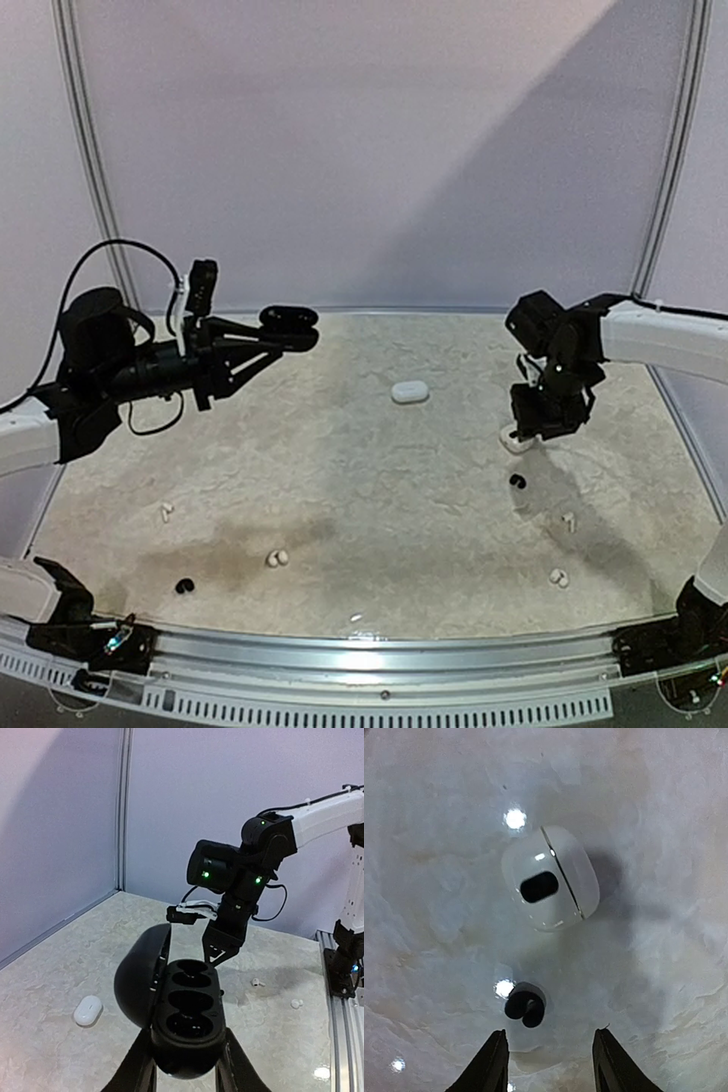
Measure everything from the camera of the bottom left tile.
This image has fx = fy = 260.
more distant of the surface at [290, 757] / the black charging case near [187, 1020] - the surface at [290, 757]
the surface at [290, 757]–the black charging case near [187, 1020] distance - 76.5 cm
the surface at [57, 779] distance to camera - 55.2 cm
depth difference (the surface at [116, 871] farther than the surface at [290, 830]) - 60.1 cm
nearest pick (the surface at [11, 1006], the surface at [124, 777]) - the surface at [11, 1006]
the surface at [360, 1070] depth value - 32.7 cm
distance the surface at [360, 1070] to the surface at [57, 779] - 92.6 cm
